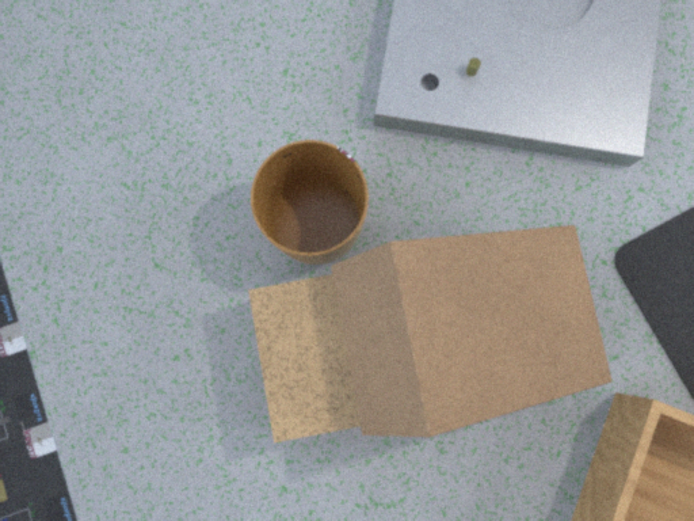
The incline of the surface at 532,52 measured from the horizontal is 0°.
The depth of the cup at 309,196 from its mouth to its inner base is 0.054 m.
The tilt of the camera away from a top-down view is 7°.
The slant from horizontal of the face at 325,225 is 0°.
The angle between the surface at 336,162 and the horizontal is 88°.
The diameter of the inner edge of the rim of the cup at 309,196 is 0.051 m.
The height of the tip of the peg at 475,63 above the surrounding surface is 0.010 m.
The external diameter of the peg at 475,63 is 0.006 m.
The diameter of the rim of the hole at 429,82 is 0.010 m.
